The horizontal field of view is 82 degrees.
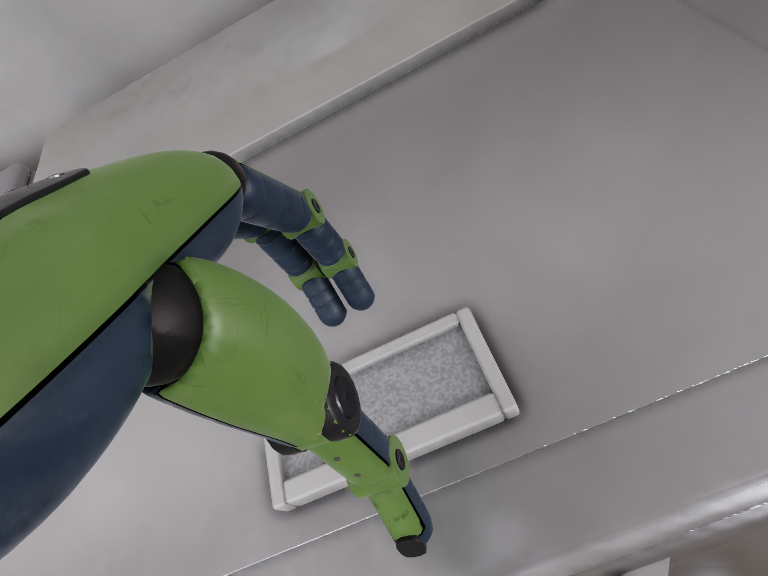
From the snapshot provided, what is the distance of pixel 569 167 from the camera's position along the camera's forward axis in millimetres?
287

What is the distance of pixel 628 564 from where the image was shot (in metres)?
0.189

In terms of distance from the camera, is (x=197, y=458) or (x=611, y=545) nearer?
(x=611, y=545)

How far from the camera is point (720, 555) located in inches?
8.02

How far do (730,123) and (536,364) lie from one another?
0.617 feet

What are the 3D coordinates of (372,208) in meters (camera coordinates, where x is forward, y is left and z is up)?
(0.330, 0.009, 0.059)

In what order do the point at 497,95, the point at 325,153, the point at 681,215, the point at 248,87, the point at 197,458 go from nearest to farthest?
the point at 681,215 → the point at 197,458 → the point at 497,95 → the point at 325,153 → the point at 248,87

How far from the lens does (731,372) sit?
0.201 metres

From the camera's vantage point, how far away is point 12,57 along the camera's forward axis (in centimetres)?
60.8

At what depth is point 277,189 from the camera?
0.146m

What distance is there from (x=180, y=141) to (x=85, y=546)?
0.361m

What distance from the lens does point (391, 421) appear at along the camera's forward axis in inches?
9.19

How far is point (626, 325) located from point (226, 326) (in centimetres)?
21.1

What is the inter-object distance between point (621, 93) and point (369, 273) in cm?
21.1

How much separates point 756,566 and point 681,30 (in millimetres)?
339

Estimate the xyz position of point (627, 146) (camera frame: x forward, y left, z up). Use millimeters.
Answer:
(279, -153, 89)

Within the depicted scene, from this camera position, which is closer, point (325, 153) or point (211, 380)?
point (211, 380)

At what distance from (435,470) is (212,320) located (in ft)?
0.584

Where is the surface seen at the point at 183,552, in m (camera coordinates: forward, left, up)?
(0.248, 0.112, -0.148)

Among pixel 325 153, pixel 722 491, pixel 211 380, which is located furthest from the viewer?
pixel 325 153

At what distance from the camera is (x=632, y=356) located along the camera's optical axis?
0.714ft

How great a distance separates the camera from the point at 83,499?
29.0 centimetres

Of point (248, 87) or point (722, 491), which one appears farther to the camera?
point (248, 87)
